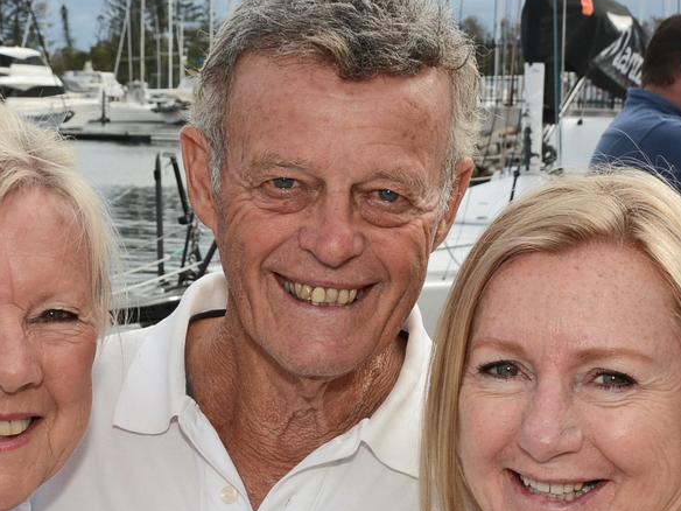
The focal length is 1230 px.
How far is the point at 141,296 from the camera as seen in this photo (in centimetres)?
891

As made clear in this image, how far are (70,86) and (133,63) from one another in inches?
384

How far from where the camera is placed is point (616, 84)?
8983 millimetres

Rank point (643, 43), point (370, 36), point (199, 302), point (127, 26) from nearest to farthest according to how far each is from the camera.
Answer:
1. point (370, 36)
2. point (199, 302)
3. point (643, 43)
4. point (127, 26)

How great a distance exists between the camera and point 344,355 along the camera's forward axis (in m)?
2.23

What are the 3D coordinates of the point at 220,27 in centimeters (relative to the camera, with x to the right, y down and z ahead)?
(-23, -44, 236)

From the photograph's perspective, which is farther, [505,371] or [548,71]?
[548,71]

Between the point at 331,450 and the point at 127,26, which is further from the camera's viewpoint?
the point at 127,26

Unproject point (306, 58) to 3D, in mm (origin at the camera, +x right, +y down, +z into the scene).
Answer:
(-61, -340, 2143)

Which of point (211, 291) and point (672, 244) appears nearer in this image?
point (672, 244)

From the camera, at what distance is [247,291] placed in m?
2.26

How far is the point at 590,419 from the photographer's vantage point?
5.71ft

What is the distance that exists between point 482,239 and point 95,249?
1.98ft

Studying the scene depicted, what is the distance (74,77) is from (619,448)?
63.0 metres

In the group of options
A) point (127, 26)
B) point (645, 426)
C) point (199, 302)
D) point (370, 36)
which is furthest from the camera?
point (127, 26)

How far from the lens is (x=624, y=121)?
5.77m

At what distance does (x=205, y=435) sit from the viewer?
2.23 m

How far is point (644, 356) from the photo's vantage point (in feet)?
5.70

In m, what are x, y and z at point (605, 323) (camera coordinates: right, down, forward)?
(0.37, 0.10, 1.75)

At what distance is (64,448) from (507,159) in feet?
33.6

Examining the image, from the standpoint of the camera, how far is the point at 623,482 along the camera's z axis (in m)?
1.77

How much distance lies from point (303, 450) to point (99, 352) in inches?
17.6

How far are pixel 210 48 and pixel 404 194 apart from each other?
0.50 metres
